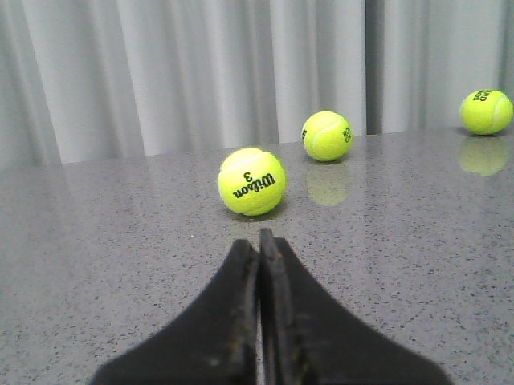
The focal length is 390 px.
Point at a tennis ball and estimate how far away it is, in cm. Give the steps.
Pixel: (252, 176)
Opposite edges: (251, 147), (251, 215)
Size in the image = 215 − 147 = 68 px
True size ≈ 6.6 cm
Depth = focal length × true size ÷ size in the image = 390 × 6.6 ÷ 68 = 37.9 cm
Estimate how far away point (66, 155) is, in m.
0.669
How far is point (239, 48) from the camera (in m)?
0.632
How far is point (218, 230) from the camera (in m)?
0.376
